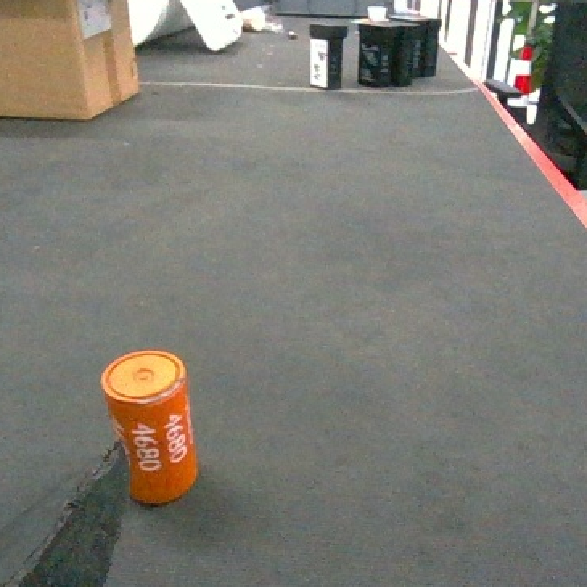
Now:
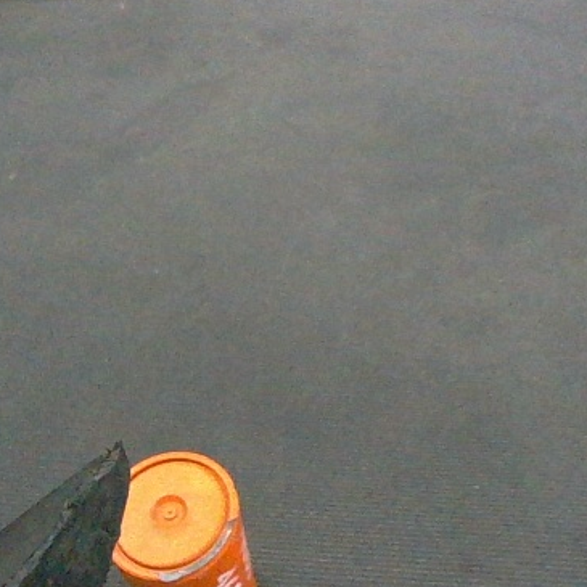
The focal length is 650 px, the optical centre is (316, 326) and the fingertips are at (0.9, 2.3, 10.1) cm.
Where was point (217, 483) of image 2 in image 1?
[173, 363]
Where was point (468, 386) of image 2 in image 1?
[357, 368]
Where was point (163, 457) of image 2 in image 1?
[139, 352]
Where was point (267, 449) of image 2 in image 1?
[213, 400]
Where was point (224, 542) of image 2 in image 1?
[174, 389]
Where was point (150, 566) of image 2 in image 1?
[129, 396]
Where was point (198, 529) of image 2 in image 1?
[159, 381]
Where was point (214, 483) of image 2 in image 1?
[171, 363]
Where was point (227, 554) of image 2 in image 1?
[176, 398]
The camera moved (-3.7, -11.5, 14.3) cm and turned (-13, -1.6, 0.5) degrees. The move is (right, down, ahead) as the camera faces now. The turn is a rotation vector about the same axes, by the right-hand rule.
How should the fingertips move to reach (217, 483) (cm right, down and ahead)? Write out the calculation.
Match in image 1: (173, 363)
Lens distortion: small
Corrected for the turn = (173, 363) rotated by (13, 1.6, -0.5) degrees = (190, 216)
Disparity in y = 216 - 483 = -267 px
Pixels from centre = 216 - 326 = -110 px
Depth = (focal length · move down - pixels from centre · move ahead) / disparity = (650 · (-11.5) - (-110) · 14.3) / (-267) = (-7475 - (-1573)) / (-267) = -5902 / (-267) = 22.1 cm
Right of the camera = (x - centre x) · depth / focal length = (217 - 316) · 22.1 / 650 = -3.4 cm
Down from the camera = (y - centre y) · depth / focal length = (483 - 326) · 22.1 / 650 = 5.3 cm
From the fingertips = (right, down, depth) - fingertips = (-3.4, 5.3, 22.1) - (0.9, 2.3, 10.1) = (-4.3, 3.0, 12.0) cm
Between the fingers? no
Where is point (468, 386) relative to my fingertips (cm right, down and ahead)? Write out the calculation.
Match in image 1: (357, 368)
Lens distortion: small
Corrected for the turn = (357, 368) rotated by (13, 1.6, -0.5) degrees = (376, 219)
Disparity in y = 219 - 386 = -167 px
Pixels from centre = 219 - 326 = -107 px
Depth = (focal length · move down - pixels from centre · move ahead) / disparity = (650 · (-11.5) - (-107) · 14.3) / (-167) = (-7475 - (-1530.1)) / (-167) = -5944.9 / (-167) = 35.6 cm
Right of the camera = (x - centre x) · depth / focal length = (468 - 316) · 35.6 / 650 = 8.3 cm
Down from the camera = (y - centre y) · depth / focal length = (386 - 326) · 35.6 / 650 = 3.3 cm
From the fingertips = (right, down, depth) - fingertips = (8.3, 3.3, 35.6) - (0.9, 2.3, 10.1) = (7.4, 1.0, 25.5) cm
Between the fingers? no
